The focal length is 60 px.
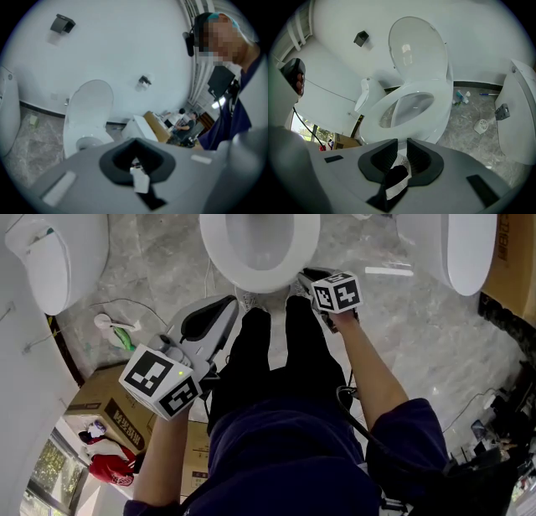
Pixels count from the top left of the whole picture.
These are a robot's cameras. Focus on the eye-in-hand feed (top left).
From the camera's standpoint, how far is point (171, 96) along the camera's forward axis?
5.455 feet

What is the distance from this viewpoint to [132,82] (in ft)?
2.74

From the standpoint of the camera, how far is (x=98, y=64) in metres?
0.50

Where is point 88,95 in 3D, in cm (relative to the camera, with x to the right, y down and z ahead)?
(-32.3, -8.2, 38.3)

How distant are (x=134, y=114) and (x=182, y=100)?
2.62m

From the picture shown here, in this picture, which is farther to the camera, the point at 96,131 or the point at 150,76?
the point at 150,76

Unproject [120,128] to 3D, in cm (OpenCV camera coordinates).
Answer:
(-29.3, 46.7, 129.1)

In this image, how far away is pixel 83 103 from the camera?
1.272 ft

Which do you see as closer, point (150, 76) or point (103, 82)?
point (103, 82)

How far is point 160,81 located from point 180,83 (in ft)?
3.14

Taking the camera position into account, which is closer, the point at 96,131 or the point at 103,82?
the point at 103,82

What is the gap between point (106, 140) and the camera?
1.601 ft

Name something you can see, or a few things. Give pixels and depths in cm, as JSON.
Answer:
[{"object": "raised lid", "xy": [90, 104], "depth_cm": 42.6}]

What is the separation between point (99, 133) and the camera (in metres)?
0.51

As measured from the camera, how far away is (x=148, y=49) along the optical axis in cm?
60.2

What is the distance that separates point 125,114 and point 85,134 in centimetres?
84.4

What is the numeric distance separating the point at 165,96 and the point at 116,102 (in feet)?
4.07

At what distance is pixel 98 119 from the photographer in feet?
1.72
